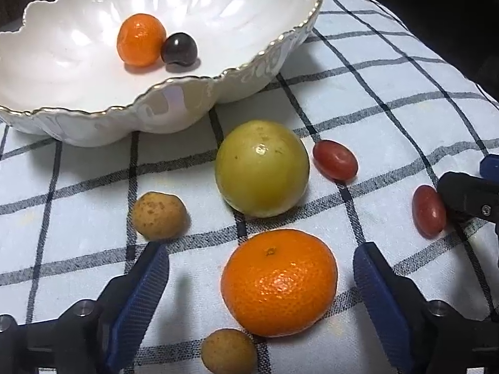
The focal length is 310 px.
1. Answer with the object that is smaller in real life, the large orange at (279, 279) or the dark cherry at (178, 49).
the dark cherry
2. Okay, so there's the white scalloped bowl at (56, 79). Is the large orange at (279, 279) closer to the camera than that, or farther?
closer
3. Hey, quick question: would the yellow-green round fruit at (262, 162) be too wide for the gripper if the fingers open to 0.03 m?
yes
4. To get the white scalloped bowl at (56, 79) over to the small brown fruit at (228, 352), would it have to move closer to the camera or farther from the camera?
closer
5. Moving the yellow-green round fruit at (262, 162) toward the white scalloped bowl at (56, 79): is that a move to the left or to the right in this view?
left
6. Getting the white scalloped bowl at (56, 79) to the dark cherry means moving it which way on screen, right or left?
right
